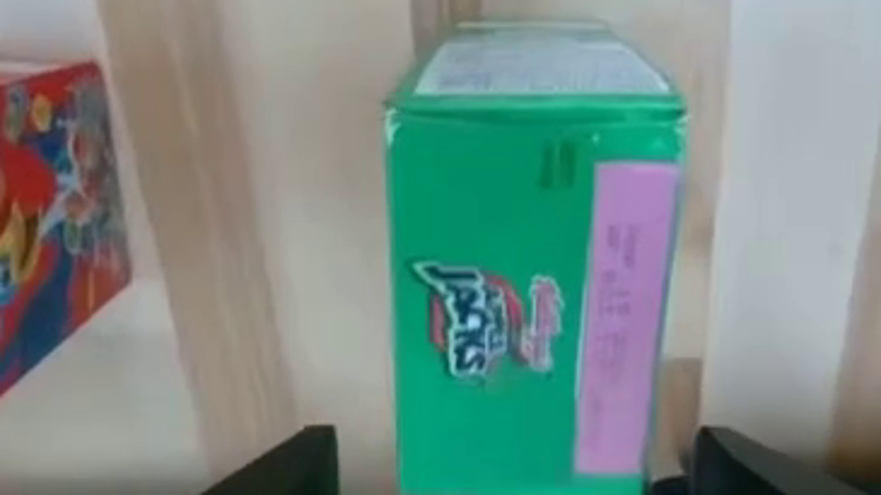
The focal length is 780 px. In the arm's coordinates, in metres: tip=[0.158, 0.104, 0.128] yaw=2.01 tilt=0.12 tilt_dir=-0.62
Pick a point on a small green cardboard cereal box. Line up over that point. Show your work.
Small green cardboard cereal box: pixel (529, 252)
Where the gripper would land: (527, 388)
Gap right in the image ≈ 0.000 m
Gap up in the image ≈ 0.023 m
Image right, in the arm's axes = (cos(yaw), sin(yaw)) = (cos(2.01), sin(2.01)) = (-0.425, 0.905)
Image up, in the arm's axes = (-sin(yaw), cos(yaw)) = (-0.905, -0.425)
Move = gap right × image right + gap up × image up = 0.000 × (-0.425, 0.905) + 0.023 × (-0.905, -0.425) = (-0.021, -0.010) m
Goal = tip + move = (0.158, 0.104) + (-0.021, -0.010) = (0.137, 0.094) m
Distance to move = √((-0.021)² + (-0.010)²) = 0.023 m
Lined up before moving (within 0.02 m)? 0.023 ≥ 0.02, so no
